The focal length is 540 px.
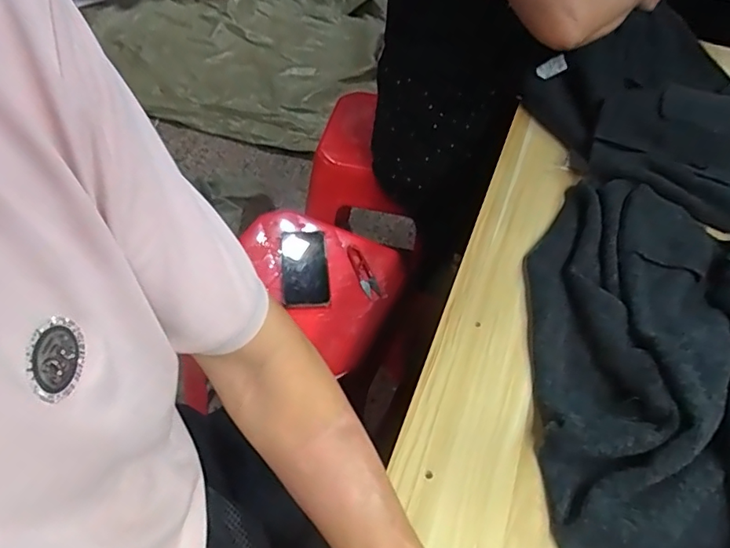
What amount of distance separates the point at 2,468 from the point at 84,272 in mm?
87

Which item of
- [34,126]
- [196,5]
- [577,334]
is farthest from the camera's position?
[196,5]

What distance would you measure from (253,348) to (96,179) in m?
0.173

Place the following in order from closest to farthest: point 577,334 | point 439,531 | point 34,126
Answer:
point 34,126
point 439,531
point 577,334

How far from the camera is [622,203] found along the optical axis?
667mm

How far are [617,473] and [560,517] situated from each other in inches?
2.39

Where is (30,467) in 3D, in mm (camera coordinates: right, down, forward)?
(-146, 84, 234)

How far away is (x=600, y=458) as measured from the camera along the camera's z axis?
0.457m

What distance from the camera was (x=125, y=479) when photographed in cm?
32.5

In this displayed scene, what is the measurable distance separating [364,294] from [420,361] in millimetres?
482

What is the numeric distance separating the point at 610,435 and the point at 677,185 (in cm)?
41.7

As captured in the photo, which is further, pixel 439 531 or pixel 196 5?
pixel 196 5

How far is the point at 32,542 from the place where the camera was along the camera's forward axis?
0.243 m

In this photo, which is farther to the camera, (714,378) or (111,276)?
(714,378)

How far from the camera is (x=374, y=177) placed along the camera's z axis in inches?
42.95

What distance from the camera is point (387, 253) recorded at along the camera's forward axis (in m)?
0.955

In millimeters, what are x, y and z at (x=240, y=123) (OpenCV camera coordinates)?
(-441, -533, 1898)

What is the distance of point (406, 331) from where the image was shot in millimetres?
1321

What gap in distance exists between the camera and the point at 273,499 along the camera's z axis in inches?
19.99

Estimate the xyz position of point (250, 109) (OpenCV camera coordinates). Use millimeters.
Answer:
(-426, -614, 1997)

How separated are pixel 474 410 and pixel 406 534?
182 mm

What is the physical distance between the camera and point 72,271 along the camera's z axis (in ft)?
0.796

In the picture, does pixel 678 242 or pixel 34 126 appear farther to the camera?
pixel 678 242
